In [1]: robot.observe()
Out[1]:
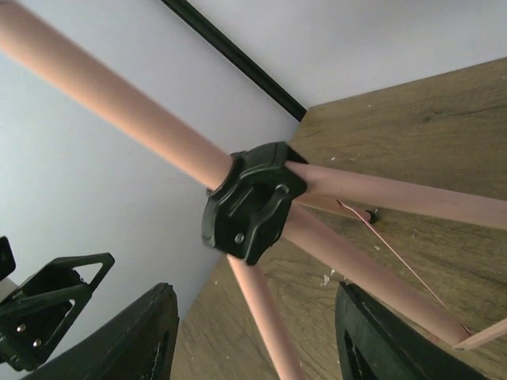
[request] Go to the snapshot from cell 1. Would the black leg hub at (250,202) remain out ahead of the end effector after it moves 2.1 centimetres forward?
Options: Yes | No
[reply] Yes
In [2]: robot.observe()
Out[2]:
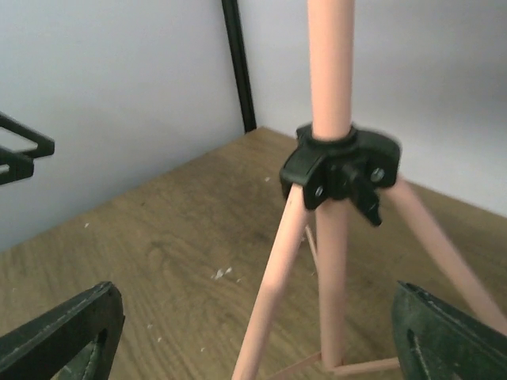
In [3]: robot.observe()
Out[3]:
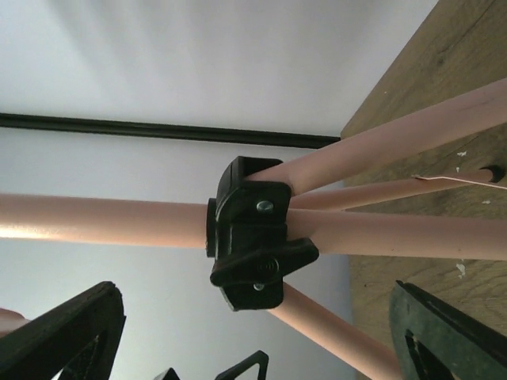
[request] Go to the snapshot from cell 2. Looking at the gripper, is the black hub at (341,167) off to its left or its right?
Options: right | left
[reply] right
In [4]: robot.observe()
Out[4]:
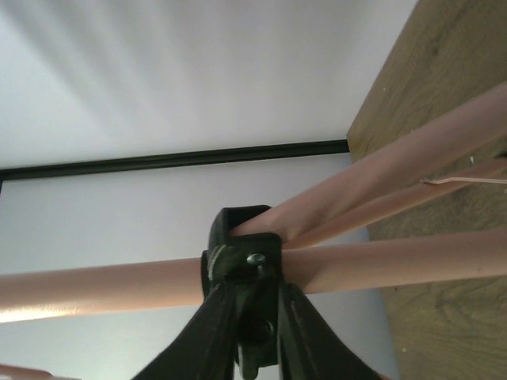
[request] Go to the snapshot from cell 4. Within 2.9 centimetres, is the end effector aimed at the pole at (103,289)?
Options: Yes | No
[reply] No
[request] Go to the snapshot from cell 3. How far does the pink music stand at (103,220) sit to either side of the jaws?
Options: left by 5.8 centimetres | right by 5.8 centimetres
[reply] left by 5.8 centimetres
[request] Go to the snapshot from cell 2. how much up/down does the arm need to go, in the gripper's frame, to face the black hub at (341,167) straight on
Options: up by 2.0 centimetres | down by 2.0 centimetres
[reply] up by 2.0 centimetres
